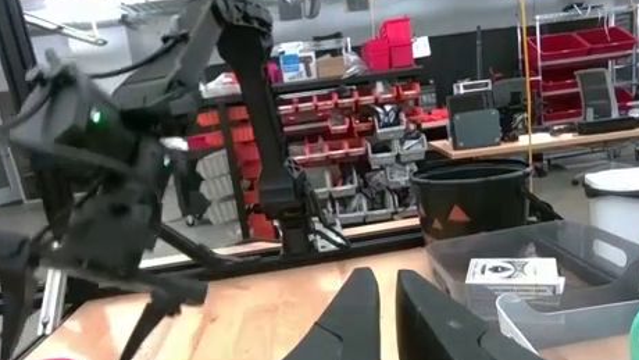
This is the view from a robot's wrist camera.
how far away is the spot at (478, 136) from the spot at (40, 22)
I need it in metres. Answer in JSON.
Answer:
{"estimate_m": 4.34}
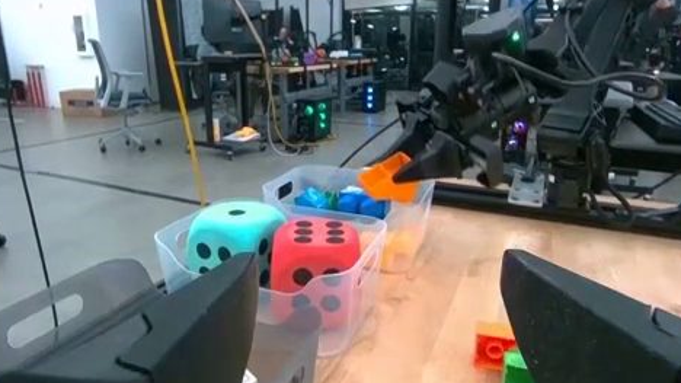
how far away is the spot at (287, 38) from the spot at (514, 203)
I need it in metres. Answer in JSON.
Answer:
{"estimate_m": 4.12}
